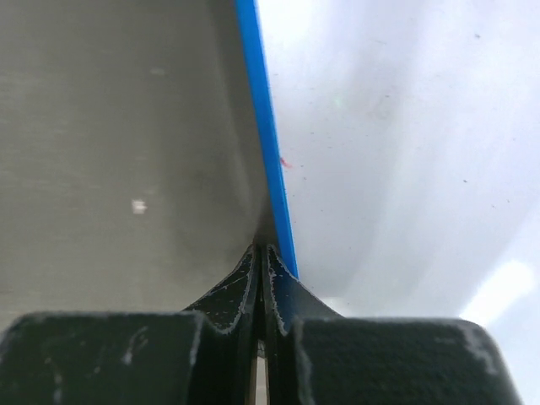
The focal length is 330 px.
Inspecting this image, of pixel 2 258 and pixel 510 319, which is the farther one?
pixel 510 319

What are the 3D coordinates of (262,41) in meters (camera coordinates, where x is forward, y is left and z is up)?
(0.112, 0.002, 0.056)

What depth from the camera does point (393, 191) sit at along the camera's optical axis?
0.15 m

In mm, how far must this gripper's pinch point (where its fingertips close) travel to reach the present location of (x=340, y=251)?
40

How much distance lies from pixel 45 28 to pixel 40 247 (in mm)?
80

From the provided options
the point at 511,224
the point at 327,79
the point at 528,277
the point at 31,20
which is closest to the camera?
the point at 31,20

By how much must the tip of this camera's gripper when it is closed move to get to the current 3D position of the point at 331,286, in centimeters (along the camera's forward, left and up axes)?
(2.1, -3.5, -2.2)

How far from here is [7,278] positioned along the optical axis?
133 mm

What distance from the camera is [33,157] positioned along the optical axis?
0.374 ft

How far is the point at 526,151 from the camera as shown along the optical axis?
15.8cm

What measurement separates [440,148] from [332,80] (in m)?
0.06

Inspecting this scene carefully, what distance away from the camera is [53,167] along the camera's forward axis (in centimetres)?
11.7

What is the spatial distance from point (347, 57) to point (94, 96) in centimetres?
9.0

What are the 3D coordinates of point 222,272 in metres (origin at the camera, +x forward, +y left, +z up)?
(0.154, 0.022, -0.031)

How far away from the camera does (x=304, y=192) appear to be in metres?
0.14

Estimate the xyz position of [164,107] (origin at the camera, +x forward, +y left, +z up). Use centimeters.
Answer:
(11.6, 3.7, 3.4)

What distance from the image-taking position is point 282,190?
0.456 ft

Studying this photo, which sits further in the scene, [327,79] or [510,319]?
[510,319]

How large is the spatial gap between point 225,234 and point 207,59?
0.232ft

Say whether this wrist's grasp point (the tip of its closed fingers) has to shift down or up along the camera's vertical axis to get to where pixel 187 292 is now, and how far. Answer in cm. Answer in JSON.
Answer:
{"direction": "down", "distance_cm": 2.1}

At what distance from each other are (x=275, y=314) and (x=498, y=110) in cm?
13.8

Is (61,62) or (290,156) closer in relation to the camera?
(61,62)

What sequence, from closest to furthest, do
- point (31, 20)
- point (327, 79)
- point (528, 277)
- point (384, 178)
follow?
point (31, 20), point (327, 79), point (384, 178), point (528, 277)

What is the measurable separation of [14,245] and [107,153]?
54mm

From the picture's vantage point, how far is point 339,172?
142 mm

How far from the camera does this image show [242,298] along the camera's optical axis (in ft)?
0.28

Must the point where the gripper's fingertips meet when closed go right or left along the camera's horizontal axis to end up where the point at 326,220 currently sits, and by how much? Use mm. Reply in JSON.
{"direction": "right", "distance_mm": 30}
